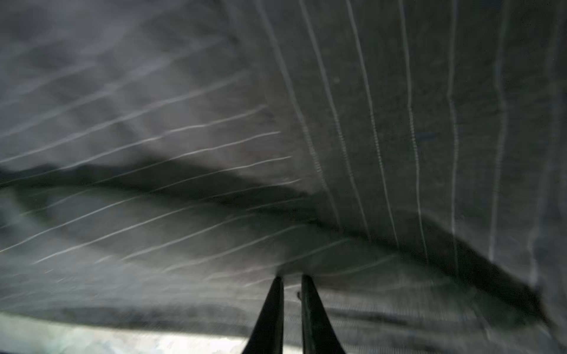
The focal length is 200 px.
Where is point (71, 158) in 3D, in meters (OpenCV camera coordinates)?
(-0.105, -0.007, 0.096)

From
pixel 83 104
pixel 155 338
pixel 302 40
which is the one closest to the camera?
pixel 302 40

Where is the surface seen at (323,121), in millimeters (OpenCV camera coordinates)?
(12, -18, 71)

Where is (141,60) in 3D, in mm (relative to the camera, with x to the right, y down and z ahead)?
(-53, -38, 70)

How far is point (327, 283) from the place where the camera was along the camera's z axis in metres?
0.094

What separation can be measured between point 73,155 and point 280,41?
110mm

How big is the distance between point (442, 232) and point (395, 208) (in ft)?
0.074

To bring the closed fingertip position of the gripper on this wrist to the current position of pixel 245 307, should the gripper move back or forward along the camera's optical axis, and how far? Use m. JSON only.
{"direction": "forward", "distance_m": 0.028}

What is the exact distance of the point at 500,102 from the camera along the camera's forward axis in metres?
0.057

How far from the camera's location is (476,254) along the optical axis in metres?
0.085

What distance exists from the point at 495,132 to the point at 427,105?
0.022m

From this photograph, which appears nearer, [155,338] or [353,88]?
[353,88]

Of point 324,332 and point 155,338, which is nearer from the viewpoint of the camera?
point 324,332

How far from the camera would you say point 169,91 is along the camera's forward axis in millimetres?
74

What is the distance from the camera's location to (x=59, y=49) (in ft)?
0.241

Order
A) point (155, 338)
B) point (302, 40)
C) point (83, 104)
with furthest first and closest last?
1. point (155, 338)
2. point (83, 104)
3. point (302, 40)

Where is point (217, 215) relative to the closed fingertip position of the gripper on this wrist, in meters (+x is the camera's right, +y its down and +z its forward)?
(-0.034, -0.031, 0.004)

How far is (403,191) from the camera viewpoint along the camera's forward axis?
0.079 metres

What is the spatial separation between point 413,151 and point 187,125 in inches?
3.36

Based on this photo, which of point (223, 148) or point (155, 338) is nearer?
point (223, 148)

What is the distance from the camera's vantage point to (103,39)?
0.069m

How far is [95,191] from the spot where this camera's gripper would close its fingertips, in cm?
10.5

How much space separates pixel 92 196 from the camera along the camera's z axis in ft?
0.320

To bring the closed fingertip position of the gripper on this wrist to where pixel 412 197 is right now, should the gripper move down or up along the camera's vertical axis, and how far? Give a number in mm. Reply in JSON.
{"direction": "up", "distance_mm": 42}

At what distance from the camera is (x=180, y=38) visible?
0.065 m

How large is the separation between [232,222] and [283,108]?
0.058 m
